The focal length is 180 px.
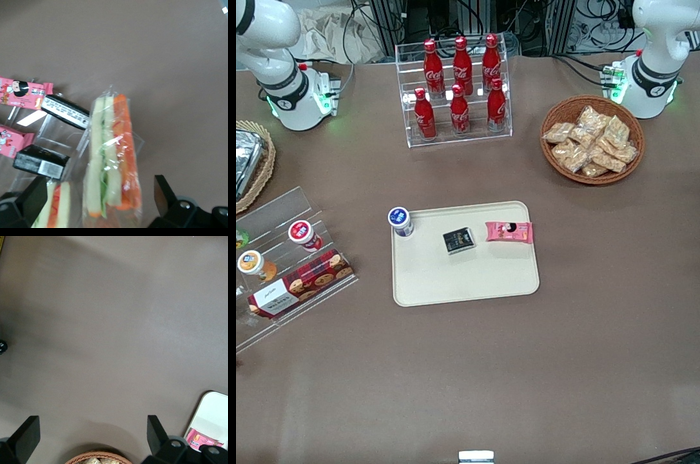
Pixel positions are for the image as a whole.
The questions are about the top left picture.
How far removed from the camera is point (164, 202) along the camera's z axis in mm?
107

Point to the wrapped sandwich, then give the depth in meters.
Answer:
(114, 161), 0.199 meters

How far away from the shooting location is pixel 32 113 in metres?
0.402

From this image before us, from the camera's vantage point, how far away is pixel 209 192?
43.0cm

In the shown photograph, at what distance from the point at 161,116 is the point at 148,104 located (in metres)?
0.041

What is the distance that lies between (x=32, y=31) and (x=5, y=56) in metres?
0.080

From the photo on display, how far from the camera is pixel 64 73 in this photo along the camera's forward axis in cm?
40.3

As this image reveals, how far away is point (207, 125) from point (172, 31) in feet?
0.755

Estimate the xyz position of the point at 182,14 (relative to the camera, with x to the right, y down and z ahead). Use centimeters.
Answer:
(15.4, -22.6, 41.2)

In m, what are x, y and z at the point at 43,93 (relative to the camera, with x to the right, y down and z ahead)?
(-0.133, -0.039, 0.344)

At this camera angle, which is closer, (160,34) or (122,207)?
(122,207)

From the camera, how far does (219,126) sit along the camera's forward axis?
0.425 meters

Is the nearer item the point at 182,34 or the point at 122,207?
the point at 122,207

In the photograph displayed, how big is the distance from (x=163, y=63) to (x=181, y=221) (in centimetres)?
37.8

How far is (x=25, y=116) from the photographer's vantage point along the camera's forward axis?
0.401 metres

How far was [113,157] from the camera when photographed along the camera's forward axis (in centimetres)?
20.1

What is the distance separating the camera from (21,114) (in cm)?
40.1
